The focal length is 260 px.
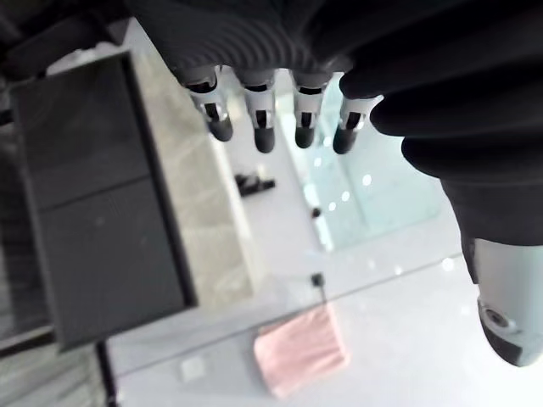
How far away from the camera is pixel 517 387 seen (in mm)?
1061

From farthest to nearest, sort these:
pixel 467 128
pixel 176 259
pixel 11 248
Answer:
pixel 11 248
pixel 176 259
pixel 467 128

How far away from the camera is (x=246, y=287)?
679mm

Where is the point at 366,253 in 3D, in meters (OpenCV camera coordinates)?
(0.381, 0.187, 1.133)

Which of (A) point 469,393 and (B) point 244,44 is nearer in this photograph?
(B) point 244,44

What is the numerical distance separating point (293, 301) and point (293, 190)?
0.492 meters

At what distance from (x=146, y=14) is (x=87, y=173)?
2.496 feet

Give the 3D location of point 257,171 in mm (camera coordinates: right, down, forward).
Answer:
(-104, -181, 1187)

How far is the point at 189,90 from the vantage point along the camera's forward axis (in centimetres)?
15.2

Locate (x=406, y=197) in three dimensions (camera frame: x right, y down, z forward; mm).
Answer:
(568, -57, 1152)

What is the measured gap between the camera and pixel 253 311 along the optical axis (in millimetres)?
1111

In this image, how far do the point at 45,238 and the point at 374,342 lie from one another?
1.199m

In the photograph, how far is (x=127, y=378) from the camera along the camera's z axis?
1.079 m

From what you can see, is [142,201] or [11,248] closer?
[142,201]

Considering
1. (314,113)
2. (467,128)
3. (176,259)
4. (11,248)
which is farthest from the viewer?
(11,248)

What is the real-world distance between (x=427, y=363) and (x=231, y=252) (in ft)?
3.259

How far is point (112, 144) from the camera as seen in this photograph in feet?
2.321

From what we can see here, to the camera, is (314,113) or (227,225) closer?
(314,113)

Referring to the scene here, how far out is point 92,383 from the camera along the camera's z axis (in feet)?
3.591

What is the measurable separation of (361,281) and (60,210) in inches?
42.39

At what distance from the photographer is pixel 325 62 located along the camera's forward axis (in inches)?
3.97

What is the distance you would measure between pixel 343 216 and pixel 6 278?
129.0 cm

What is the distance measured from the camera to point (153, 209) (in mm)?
687
